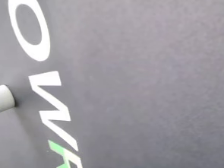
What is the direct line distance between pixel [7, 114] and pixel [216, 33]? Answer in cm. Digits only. 20.7
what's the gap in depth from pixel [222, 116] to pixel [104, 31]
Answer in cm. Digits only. 2.9
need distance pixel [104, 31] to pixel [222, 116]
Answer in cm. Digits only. 5.6
